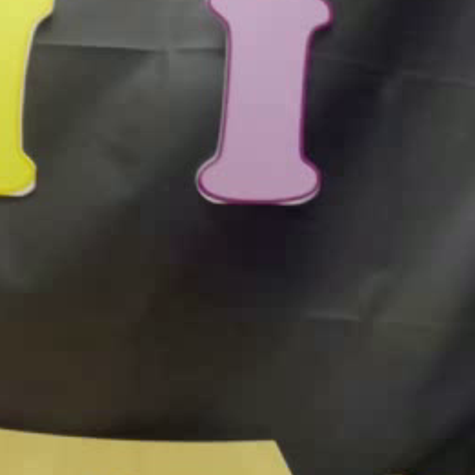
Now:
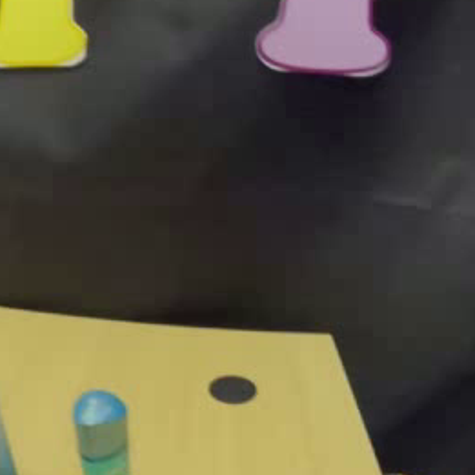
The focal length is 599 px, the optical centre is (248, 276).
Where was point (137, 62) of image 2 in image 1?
[83, 195]
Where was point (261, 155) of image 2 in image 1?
[202, 278]
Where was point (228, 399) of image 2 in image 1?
out of view
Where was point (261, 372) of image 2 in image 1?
out of view
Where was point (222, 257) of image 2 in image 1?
[169, 374]
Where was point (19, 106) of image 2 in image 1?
out of view
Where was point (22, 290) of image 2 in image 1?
out of view
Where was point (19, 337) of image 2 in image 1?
out of view
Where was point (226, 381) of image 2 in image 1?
out of view
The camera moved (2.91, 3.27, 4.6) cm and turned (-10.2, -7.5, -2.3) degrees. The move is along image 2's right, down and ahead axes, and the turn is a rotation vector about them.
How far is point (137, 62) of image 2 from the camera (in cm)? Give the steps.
Match in image 1: (83, 195)
Lens distortion: too large to triangulate
Depth ≈ 68.1 cm
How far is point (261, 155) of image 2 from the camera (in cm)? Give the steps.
Match in image 1: (202, 278)
Lens distortion: too large to triangulate
Depth ≈ 73.2 cm
